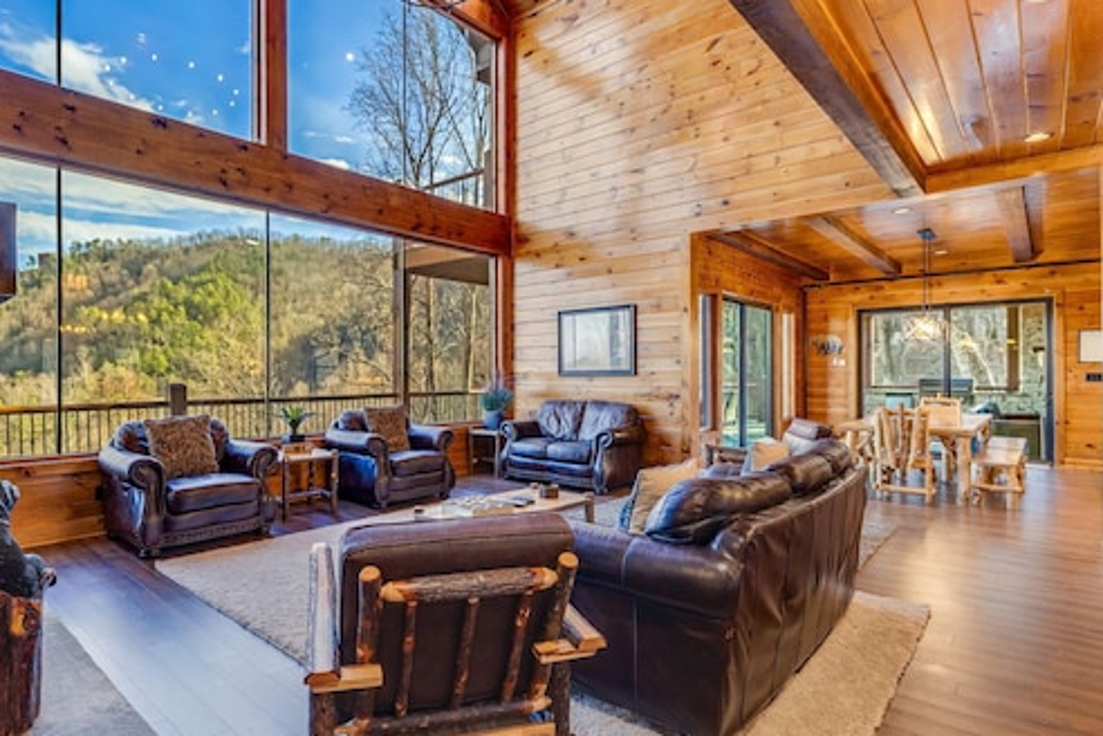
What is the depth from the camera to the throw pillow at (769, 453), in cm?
329.7
